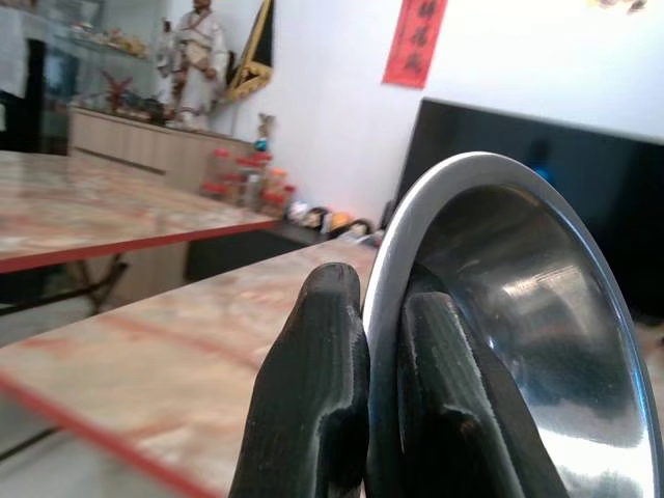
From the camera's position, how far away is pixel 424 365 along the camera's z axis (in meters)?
0.064

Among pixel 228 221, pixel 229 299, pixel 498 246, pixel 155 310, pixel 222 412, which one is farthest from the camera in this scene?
pixel 228 221

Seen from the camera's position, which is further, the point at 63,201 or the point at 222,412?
the point at 63,201

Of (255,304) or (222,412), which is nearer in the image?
(222,412)

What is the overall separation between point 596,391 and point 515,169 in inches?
3.50

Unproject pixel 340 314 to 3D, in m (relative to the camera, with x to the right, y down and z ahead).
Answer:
(0.001, 0.011, 0.069)

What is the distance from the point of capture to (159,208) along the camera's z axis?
996 mm

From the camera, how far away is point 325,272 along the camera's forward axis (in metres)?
0.083

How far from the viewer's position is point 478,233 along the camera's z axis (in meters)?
0.142

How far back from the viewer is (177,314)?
0.471 metres

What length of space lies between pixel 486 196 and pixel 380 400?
7.8 cm

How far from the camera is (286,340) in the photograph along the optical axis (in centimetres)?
6.7

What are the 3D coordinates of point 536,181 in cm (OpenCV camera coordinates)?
(6.5, -2.2, 13.4)

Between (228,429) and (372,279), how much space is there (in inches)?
10.59

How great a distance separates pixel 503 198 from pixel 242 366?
0.323m

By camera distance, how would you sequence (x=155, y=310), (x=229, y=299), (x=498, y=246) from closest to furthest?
(x=498, y=246) < (x=155, y=310) < (x=229, y=299)

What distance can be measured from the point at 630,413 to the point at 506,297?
2.23 inches

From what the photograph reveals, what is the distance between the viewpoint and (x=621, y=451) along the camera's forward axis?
14.3 cm

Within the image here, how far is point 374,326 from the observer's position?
7.7 centimetres

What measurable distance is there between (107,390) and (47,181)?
0.902 meters

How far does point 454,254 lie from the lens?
14.5cm

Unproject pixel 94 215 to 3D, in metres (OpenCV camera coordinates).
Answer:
(-0.473, -0.070, 0.835)

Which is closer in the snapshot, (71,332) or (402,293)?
(402,293)
